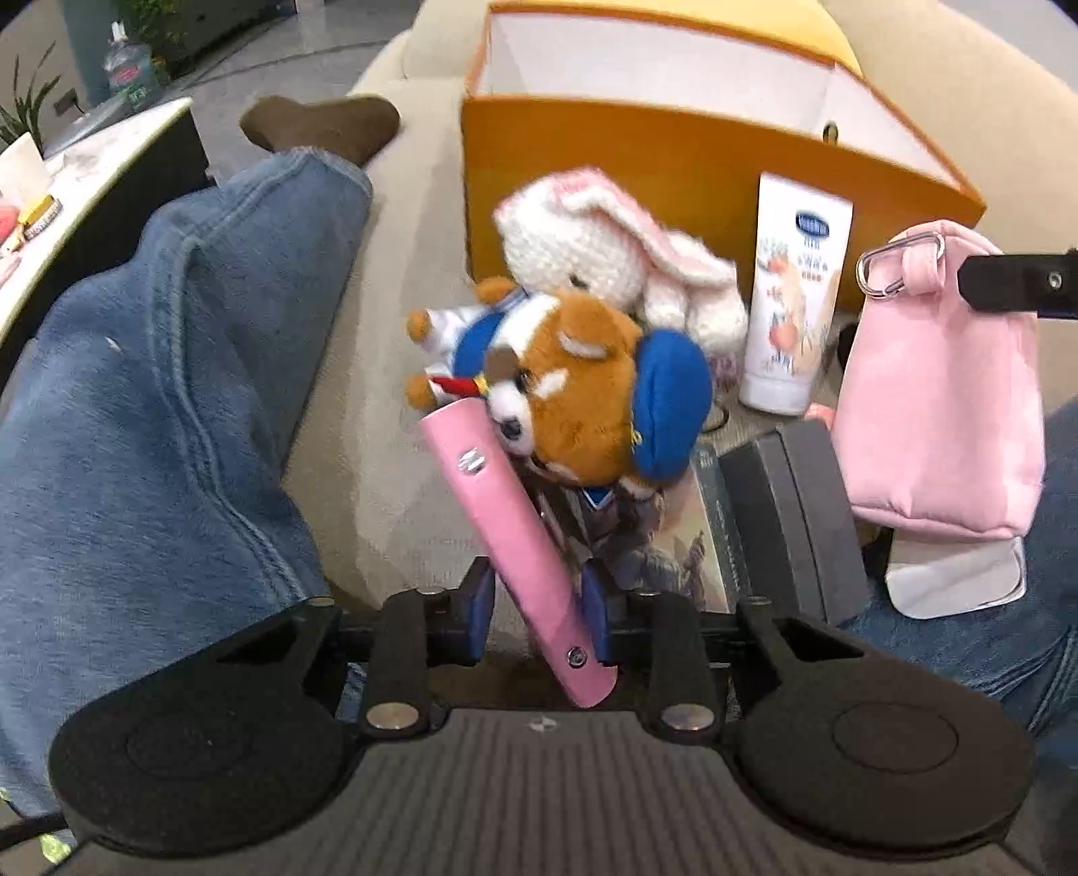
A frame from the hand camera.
Query: What is the true length of the blue cap at column 672, row 397, not its size in pixels?
1: 47 mm 2: 26 mm 3: 8 mm 4: 14 mm
Result: 1
Query: Say the depth of the white crochet rabbit at column 571, row 229.
1: 690 mm 2: 339 mm 3: 166 mm 4: 1407 mm
Result: 3
